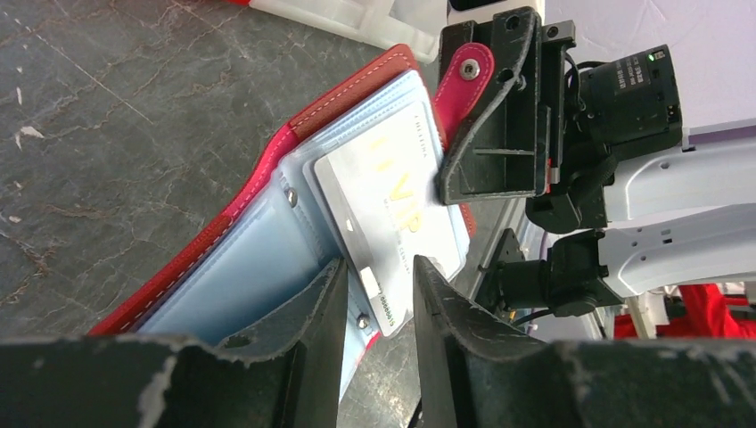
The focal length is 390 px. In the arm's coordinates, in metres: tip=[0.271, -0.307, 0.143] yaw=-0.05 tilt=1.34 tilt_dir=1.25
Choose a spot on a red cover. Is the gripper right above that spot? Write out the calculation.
Red cover: pixel (460, 91)
Going straight down, the gripper lands at: (378, 263)
Error right in the image: about 0.032 m
Error up in the image: about 0.085 m
Image right, in the arm's axes = (cos(yaw), sin(yaw)) = (cos(-0.05), sin(-0.05)) = (0.999, -0.050)
Image up, in the arm's axes = (-sin(yaw), cos(yaw)) = (0.050, 0.999)
Move = error right * image right + error up * image up = 0.032 * (0.999, -0.050) + 0.085 * (0.050, 0.999) = (0.036, 0.083) m
New position = tip + move = (0.271, -0.307) + (0.036, 0.083) = (0.307, -0.224) m
Length of the move = sqrt(0.036^2 + 0.083^2) = 0.090 m
Lined up (within 0.02 m)? 0.090 >= 0.02, so no
